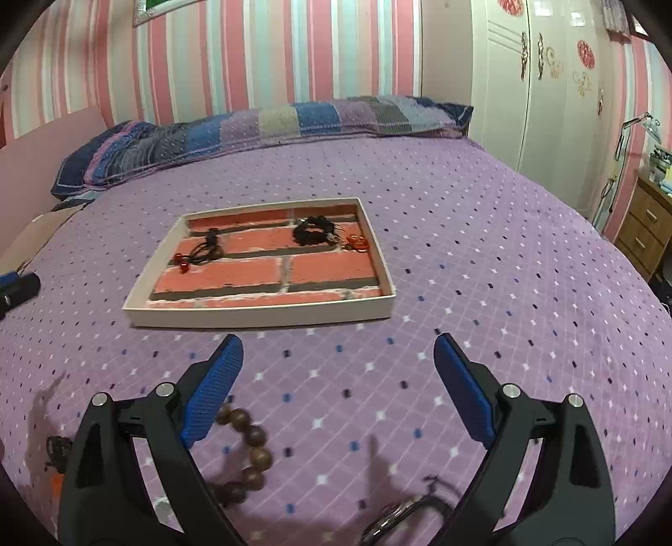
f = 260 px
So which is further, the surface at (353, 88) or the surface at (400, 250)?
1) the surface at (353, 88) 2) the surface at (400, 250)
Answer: 1
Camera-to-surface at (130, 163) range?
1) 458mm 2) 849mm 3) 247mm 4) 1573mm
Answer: 2
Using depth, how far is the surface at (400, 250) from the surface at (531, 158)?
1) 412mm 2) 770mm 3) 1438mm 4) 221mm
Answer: 3
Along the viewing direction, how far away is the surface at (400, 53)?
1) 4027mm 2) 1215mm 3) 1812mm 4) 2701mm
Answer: 2
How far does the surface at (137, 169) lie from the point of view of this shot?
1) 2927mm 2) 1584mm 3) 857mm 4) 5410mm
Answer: 3
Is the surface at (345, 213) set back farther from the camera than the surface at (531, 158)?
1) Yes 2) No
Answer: 2
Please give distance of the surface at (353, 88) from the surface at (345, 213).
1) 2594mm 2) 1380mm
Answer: 2
